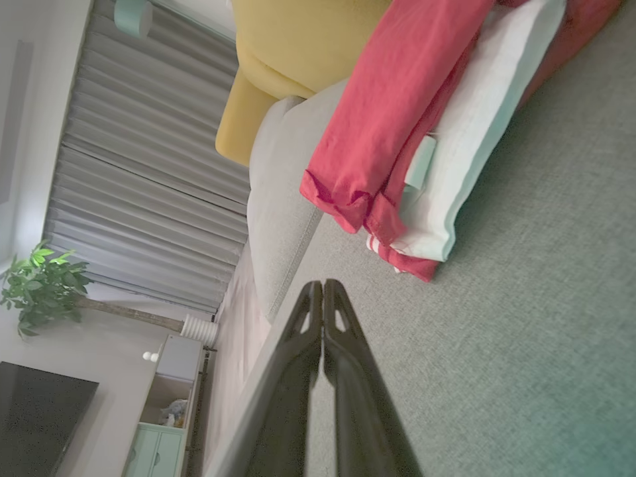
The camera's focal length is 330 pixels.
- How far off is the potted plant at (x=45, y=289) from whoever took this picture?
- It's roughly 9.2 ft from the lens.
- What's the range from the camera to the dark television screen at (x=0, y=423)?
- Its depth is about 6.4 ft.
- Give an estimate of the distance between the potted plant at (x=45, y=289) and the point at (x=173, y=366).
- Estimated: 4.4 ft.
